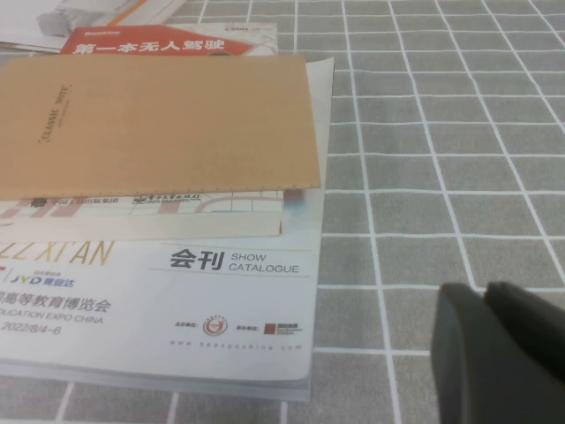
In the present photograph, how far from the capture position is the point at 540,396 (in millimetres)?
66

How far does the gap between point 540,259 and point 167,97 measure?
246mm

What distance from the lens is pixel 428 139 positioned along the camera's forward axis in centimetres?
37.9

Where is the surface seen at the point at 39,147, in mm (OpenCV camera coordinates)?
(-140, -42, 319)

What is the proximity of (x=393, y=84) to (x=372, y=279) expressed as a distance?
0.21 metres

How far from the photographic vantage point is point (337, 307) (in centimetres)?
27.1

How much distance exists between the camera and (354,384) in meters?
0.24

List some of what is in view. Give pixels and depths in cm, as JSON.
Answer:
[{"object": "catalogue", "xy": [176, 291], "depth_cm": 27.1}]

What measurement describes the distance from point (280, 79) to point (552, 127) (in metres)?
0.20

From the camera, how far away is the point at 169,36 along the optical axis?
447 millimetres

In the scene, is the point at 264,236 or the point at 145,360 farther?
the point at 264,236

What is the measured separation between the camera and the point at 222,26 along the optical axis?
18.03 inches

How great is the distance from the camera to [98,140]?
1.062 feet

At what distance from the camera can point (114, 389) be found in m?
0.24

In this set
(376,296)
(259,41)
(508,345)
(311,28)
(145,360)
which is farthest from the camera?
(311,28)

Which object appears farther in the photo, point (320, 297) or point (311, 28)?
point (311, 28)

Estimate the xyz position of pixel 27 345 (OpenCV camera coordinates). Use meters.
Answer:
(-0.115, 0.059, 0.250)

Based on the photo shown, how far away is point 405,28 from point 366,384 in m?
0.39
